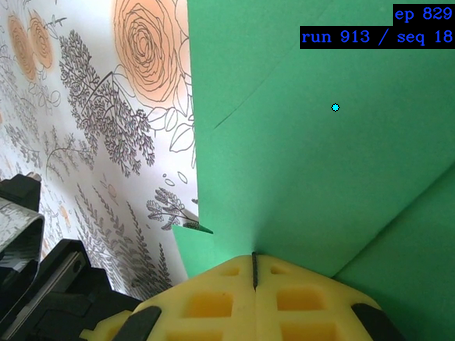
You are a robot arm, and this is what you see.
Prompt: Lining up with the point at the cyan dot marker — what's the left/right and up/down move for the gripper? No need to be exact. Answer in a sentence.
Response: The offset is 15 mm to the right and 54 mm up.

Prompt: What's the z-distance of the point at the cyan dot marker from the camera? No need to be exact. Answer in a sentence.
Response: The camera is 60 mm from the point at the cyan dot marker.

